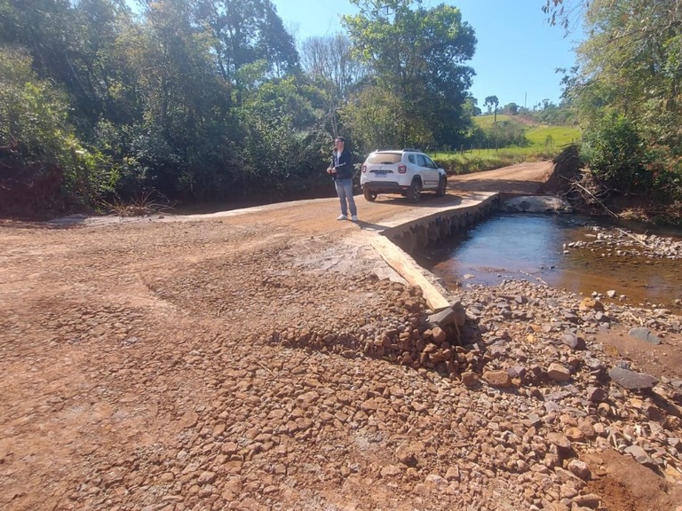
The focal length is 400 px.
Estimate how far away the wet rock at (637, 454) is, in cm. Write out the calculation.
Opposite edges: (628, 446), (653, 465)
Actual span ≈ 25.2 cm
Apparent span = √((653 − 628)² + (465 − 446)²) = 31 px
Depth = focal length × actual span / apparent span = 400 × 25.2 / 31 = 325.2 cm
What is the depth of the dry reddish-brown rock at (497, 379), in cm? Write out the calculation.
Opposite edges: (483, 378), (511, 377)
Actual span ≈ 27.7 cm
Apparent span = √((511 − 483)² + (378 − 377)²) = 28 px
Depth = focal length × actual span / apparent span = 400 × 27.7 / 28 = 395.7 cm
